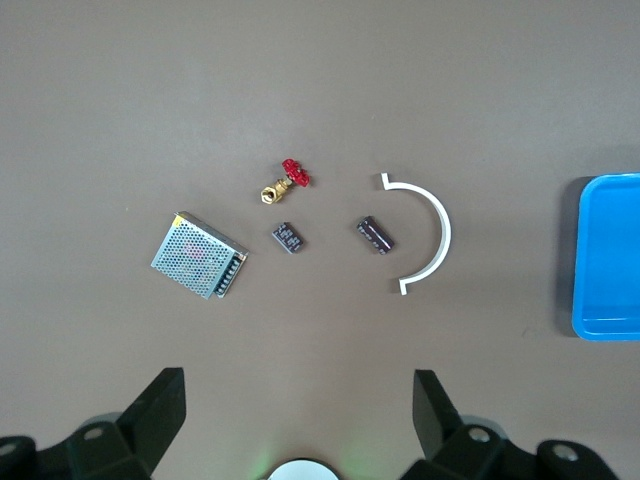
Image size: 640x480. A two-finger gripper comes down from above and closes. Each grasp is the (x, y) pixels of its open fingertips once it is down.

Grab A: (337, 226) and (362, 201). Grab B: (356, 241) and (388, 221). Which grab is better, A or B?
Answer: B

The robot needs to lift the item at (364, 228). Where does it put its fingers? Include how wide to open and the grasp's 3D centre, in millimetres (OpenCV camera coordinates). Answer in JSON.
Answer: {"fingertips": [[364, 243], [385, 224]], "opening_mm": 46, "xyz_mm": [85, -16, 632]}

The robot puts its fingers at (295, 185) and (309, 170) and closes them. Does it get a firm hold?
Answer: Yes

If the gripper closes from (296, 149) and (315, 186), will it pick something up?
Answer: No

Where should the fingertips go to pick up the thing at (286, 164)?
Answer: [[287, 181], [306, 164]]

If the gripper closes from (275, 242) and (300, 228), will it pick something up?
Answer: Yes

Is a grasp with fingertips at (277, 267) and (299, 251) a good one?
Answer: No

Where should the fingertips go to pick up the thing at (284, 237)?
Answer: [[278, 247], [300, 227]]

